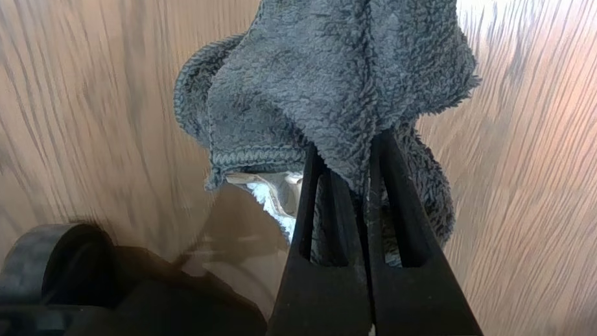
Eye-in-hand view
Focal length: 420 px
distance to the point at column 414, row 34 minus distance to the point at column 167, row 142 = -396 millimeters
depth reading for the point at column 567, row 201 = 488 millimeters
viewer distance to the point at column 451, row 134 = 461 millimeters
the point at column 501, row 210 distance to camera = 500 millimeters
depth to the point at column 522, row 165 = 470 millimeters
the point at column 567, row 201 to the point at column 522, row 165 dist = 79 millimeters
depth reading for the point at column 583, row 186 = 478 millimeters
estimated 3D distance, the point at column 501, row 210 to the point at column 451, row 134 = 122 millimeters
